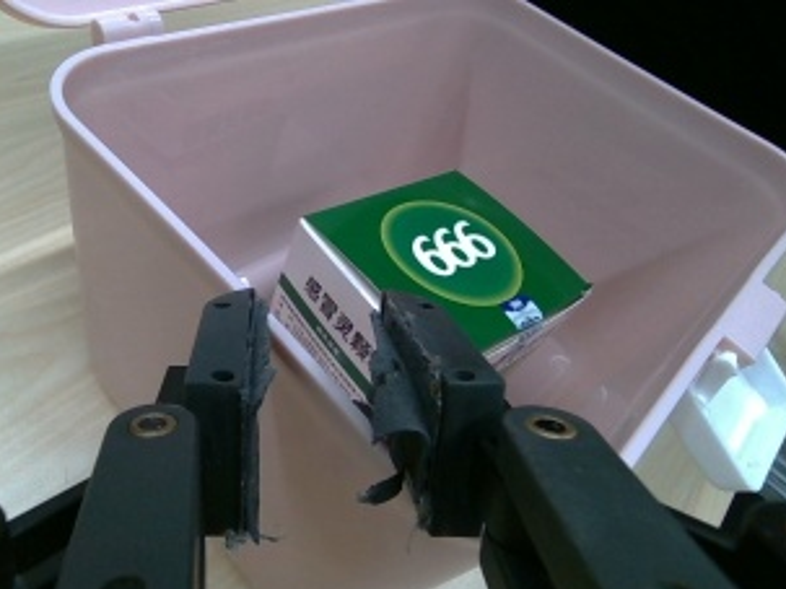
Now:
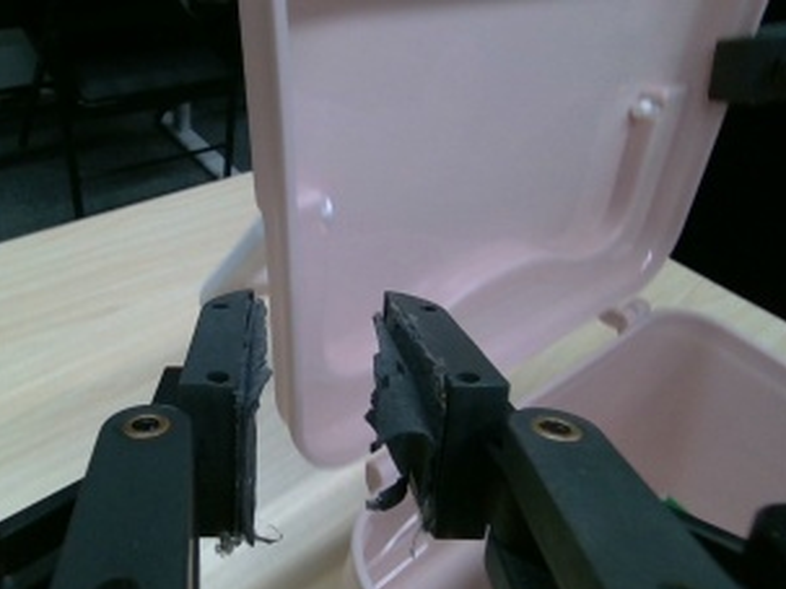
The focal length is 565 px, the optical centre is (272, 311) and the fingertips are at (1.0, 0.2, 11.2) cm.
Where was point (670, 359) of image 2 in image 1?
[443, 35]
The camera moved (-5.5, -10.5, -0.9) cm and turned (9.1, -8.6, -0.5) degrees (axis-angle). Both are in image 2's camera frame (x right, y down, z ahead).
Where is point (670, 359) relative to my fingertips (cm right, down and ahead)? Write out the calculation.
In image 1: (443, 35)
Lens distortion: small
With the camera's turn undone = (443, 35) rotated by (-9.1, 8.6, 0.5) degrees = (529, 129)
Parallax in y = 129 − 359 = -230 px
Pixels from centre = 129 − 311 = -182 px
Depth = (focal length × move down − pixels from centre × move ahead) ÷ parallax = (565 × (-10.5) − (-182) × (-0.9)) ÷ (-230) = (-5932.5 − 163.8) ÷ (-230) = -6096.3 ÷ (-230) = 26.5 cm
Right of the camera ≈ 18.9 cm
Down from the camera ≈ 2.3 cm
From the fingertips = (right, down, depth) − fingertips = (18.9, 2.3, 26.5) − (1.0, 0.2, 11.2) = (17.9, 2.1, 15.3) cm
Between the fingers? no
